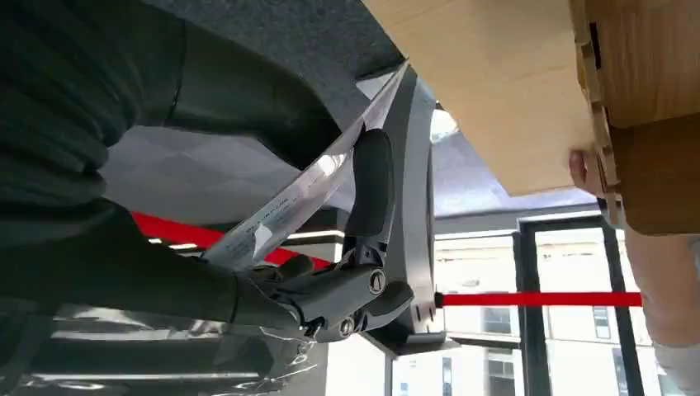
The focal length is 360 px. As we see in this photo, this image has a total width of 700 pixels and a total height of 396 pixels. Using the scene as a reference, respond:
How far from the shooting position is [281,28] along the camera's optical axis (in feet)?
4.228

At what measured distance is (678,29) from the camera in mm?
151

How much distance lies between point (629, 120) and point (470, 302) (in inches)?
55.16

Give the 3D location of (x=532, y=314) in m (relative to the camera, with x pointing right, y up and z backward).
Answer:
(1.625, -1.024, -3.176)

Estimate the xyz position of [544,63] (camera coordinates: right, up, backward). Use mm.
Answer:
(150, 106, -273)

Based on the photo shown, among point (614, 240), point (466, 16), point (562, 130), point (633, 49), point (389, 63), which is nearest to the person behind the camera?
point (633, 49)

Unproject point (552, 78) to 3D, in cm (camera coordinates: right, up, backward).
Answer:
(16.6, 10.0, -29.1)

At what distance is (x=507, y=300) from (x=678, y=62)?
1396 mm

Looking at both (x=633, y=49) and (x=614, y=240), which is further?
(x=614, y=240)

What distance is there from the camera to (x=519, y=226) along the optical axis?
10.961 ft

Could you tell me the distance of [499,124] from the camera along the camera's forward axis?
36.1 cm

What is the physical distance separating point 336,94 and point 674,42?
5.183 feet

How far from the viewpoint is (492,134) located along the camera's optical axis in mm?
379

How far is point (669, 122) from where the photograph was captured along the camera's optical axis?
0.603 ft

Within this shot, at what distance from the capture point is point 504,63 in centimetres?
27.5

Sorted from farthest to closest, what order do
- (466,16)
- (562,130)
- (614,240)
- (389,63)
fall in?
(614,240) → (389,63) → (562,130) → (466,16)

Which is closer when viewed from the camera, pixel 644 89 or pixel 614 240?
pixel 644 89

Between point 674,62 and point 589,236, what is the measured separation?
3.574 metres

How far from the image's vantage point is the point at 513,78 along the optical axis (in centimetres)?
29.2

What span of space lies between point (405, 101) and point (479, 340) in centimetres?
284.9

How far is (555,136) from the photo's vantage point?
1.253ft

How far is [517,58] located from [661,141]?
0.121m
